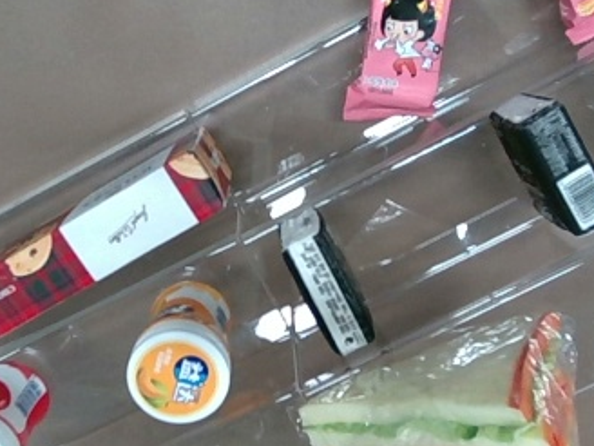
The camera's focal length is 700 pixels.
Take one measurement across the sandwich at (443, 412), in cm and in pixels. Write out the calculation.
Actual size: about 14.0 cm
Edges: (299, 415), (573, 410)
Apparent size = sqrt((573 - 299)^2 + (415 - 410)^2) = 274 px
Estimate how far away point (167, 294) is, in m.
0.427
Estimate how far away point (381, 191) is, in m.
0.515
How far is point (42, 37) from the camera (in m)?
0.491
